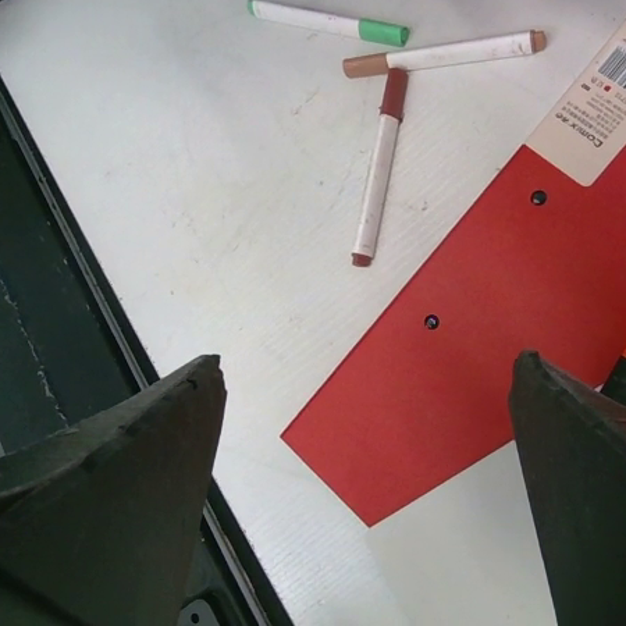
**Which one's closer to my fingers, the red notebook cover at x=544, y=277 or the white marker at x=397, y=77? Use a full sentence.**
The fingertips lie closer to one of the red notebook cover and the white marker at x=397, y=77: the red notebook cover.

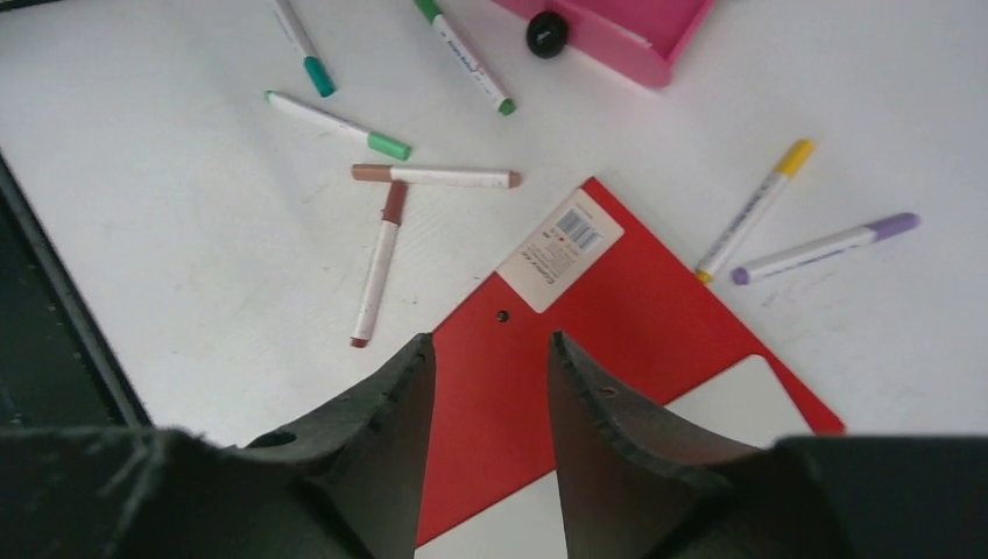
**Which one's closer to my fingers, the yellow marker at x=760, y=203 or the purple marker at x=876, y=232? Use a full sentence.**
The fingertips lie closer to one of the yellow marker at x=760, y=203 and the purple marker at x=876, y=232: the yellow marker.

